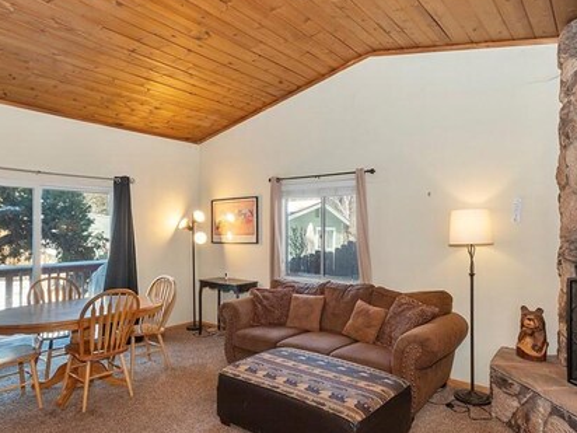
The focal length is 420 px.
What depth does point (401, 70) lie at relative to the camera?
399 cm

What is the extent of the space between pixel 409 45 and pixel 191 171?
3.36 metres

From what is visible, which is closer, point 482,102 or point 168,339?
point 482,102

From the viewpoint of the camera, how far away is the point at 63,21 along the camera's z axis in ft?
10.3

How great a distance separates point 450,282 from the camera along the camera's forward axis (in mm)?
3660

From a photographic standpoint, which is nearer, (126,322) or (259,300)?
(126,322)

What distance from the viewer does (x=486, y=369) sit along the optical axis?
3.48m

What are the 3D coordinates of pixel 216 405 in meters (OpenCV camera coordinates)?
(-0.55, 1.46, 3.17)

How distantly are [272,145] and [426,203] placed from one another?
2.10m

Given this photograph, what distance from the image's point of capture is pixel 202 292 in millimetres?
5796

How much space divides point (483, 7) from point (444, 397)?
2977mm

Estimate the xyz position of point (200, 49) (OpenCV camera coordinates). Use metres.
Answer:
(-0.75, -1.44, 3.76)

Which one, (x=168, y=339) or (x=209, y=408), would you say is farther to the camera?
(x=168, y=339)

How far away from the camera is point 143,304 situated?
3722 mm

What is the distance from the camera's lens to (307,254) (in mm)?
4926

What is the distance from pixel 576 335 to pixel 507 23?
90.5 inches

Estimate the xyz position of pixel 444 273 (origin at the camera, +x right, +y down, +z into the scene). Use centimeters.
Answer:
(142, 53, 370)

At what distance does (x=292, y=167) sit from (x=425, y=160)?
163 cm

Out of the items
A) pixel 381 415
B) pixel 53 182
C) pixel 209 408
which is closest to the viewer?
pixel 381 415

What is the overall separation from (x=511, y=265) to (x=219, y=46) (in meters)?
3.10

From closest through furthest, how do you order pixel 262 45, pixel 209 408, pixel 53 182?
pixel 209 408
pixel 262 45
pixel 53 182

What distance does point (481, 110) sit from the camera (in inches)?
139

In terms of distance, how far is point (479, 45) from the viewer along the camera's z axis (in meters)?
3.52
